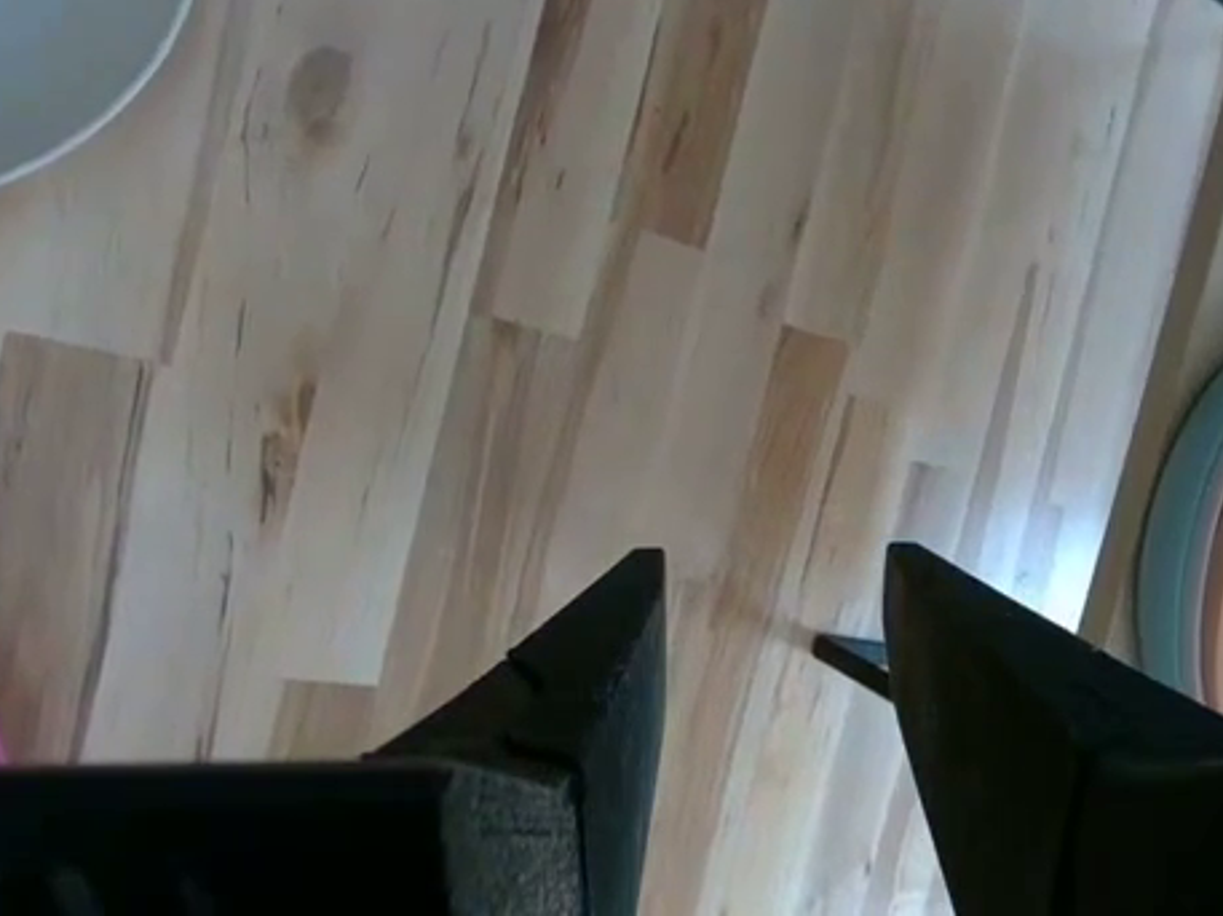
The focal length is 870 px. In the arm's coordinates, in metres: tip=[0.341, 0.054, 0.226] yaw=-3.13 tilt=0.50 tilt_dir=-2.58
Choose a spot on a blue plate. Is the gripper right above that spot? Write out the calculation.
Blue plate: pixel (1213, 435)
Spot straight below the gripper: (458, 425)
Offset right in the image ≈ 0.215 m
Offset up in the image ≈ 0.001 m
Image right, in the arm's axes = (cos(yaw), sin(yaw)) = (cos(-3.13), sin(-3.13)) = (-1.000, -0.012)
Image up, in the arm's axes = (-sin(yaw), cos(yaw)) = (0.012, -1.000)
Move = offset right × image right + offset up × image up = 0.215 × (-1.000, -0.012) + 0.001 × (0.012, -1.000) = (-0.215, -0.004) m
Goal = tip + move = (0.341, 0.054) + (-0.215, -0.004) = (0.126, 0.050) m
Distance to move = √((-0.215)² + (-0.004)²) = 0.215 m
Lined up (within 0.02 m)? 0.215 ≥ 0.02, so no
